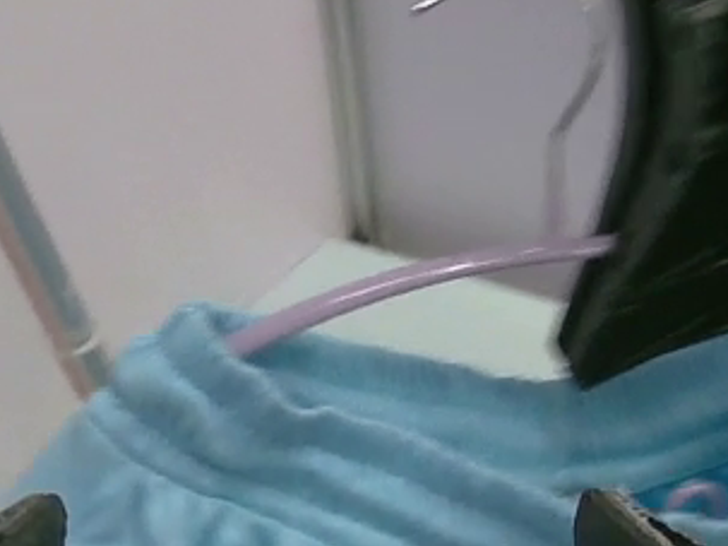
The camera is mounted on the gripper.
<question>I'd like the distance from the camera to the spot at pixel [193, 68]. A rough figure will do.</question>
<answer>0.87 meters</answer>
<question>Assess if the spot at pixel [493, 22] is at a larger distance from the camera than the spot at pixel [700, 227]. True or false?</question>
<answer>true</answer>
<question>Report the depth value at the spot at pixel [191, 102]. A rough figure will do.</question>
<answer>0.88 meters</answer>
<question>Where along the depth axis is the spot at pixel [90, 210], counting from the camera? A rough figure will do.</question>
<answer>0.81 meters</answer>
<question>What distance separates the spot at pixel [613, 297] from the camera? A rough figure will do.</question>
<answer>0.29 meters</answer>
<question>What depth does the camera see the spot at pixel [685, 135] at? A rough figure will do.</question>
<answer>0.27 meters</answer>
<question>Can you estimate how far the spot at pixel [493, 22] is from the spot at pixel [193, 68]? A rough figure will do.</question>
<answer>0.28 meters</answer>
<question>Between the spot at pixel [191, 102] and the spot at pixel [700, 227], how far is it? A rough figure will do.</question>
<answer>0.67 meters</answer>
